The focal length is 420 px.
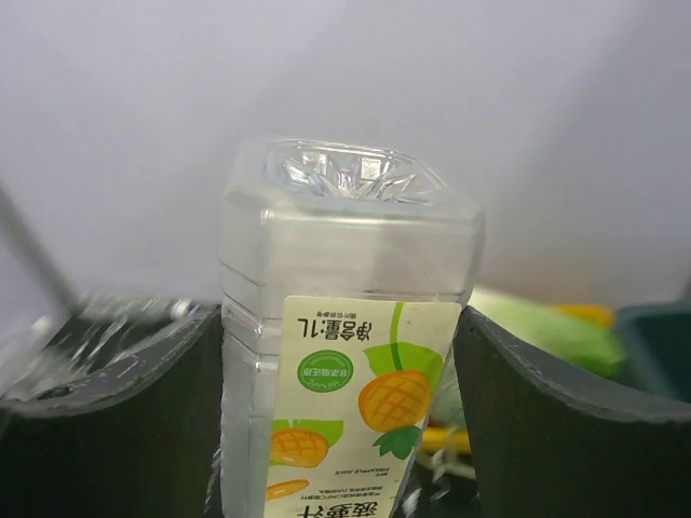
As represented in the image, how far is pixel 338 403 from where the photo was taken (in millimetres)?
133

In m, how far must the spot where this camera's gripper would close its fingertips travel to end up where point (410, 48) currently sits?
0.47

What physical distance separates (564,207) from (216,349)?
2.058ft

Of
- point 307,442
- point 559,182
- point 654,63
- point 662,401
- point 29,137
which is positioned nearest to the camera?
point 662,401

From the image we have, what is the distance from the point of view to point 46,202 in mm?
754

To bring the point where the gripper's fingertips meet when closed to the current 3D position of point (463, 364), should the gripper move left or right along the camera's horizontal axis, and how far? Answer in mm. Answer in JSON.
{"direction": "right", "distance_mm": 37}

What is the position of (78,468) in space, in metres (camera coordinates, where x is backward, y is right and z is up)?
(-0.061, -0.040, -0.030)

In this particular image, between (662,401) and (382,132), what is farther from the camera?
(382,132)

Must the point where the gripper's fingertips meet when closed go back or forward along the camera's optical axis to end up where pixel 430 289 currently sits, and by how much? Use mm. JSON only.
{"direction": "back", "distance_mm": 26}

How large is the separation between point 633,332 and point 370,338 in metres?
0.26

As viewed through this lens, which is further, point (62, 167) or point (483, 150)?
point (62, 167)

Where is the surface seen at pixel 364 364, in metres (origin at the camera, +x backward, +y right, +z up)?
(-0.129, 0.004, -0.031)

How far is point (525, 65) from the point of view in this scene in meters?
0.51

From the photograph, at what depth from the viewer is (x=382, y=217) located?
0.11 metres

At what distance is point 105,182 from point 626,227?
2.753ft

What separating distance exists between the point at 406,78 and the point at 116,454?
0.56 m

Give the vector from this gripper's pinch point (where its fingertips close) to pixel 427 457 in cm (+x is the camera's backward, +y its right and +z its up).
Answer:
(-43.9, 11.0, -25.1)

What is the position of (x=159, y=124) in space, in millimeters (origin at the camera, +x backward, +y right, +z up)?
(-627, -285, 208)

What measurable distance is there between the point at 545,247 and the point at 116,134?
69.8 centimetres

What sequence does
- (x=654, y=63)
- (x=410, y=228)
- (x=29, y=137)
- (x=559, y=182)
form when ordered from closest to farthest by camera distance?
(x=410, y=228) < (x=654, y=63) < (x=559, y=182) < (x=29, y=137)

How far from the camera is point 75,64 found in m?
0.58

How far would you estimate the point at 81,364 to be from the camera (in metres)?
0.78

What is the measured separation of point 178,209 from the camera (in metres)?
0.73

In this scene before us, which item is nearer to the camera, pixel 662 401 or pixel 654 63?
pixel 662 401

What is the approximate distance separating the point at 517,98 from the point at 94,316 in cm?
88.1

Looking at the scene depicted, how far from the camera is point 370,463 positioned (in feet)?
0.49

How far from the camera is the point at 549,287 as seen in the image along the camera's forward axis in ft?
2.40
